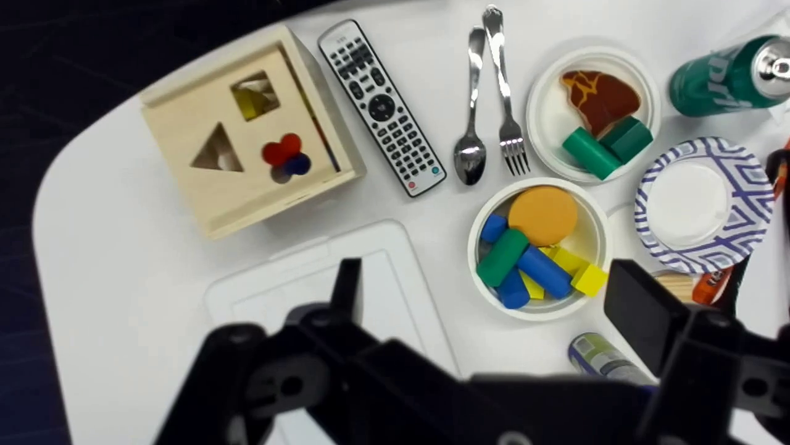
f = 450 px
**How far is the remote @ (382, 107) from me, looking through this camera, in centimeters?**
Depth: 49.8 centimeters.

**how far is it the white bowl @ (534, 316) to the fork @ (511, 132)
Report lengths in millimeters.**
About 212 millimeters, straight-line.

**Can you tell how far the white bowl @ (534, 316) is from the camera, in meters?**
Around 0.516 meters.

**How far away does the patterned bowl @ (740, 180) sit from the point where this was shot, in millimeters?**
Around 514 millimeters.

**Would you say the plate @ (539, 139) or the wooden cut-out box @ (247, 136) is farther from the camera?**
The plate is more distant.

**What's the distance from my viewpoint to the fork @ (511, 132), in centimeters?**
51.9 centimeters or so.

